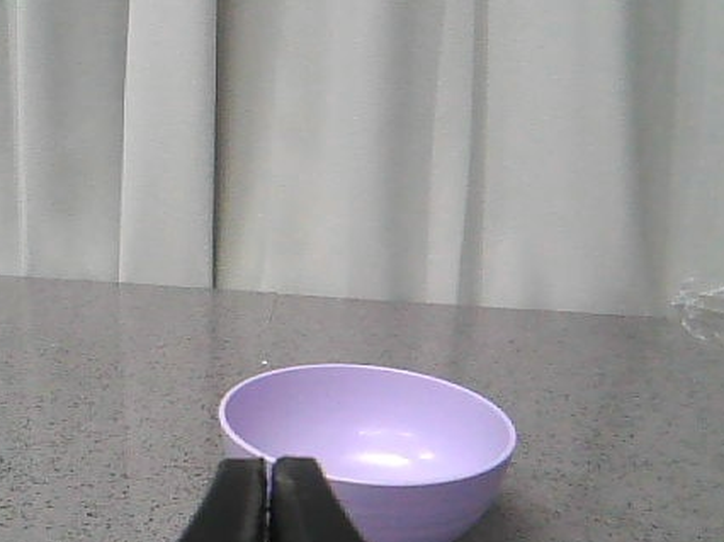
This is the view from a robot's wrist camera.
Compute the distance along the gripper's forward axis from the finger tips to the bowl. (Unit: millimetres) 274
Is the bowl to the gripper's left or to its right? right
